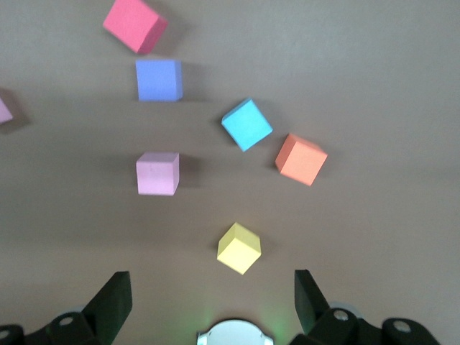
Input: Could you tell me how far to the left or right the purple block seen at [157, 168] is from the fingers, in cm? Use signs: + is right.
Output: -11.2
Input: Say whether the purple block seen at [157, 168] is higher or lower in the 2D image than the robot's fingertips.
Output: higher
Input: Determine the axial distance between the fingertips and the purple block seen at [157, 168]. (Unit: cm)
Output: 31.4
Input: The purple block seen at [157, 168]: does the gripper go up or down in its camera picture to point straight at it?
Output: up
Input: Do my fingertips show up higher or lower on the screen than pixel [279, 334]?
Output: higher
